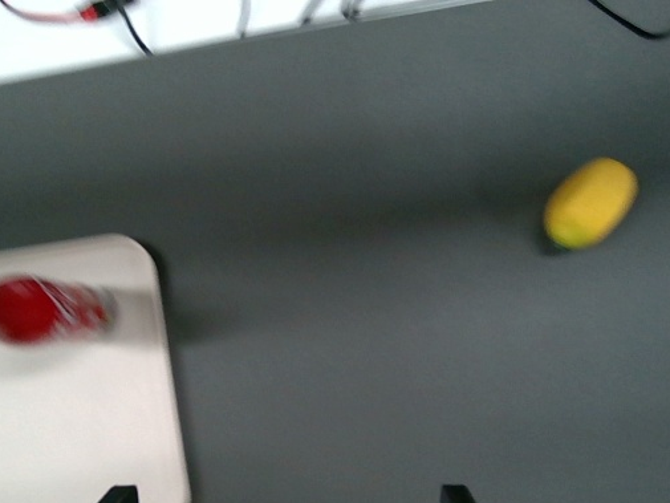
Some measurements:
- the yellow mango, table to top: 5 centimetres
